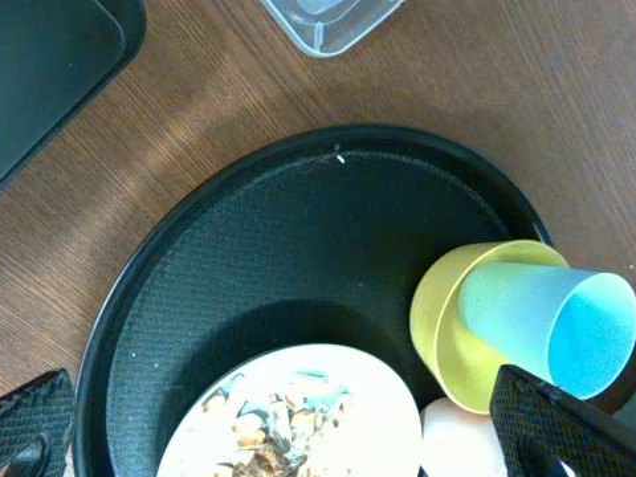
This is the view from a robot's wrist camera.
Relative to the camera, the surface at x=546, y=248 sits at a depth of 28 cm.
Taking the surface at x=158, y=183 as the reference, the surface at x=632, y=121 is farther away by 14 cm.
Between the surface at x=545, y=107 and the surface at x=338, y=191, the one lying at greater depth is the surface at x=545, y=107.
The surface at x=231, y=384 appears at a camera distance of 27 cm.
Seen from the camera, the surface at x=217, y=369 lies at a depth of 27 cm.
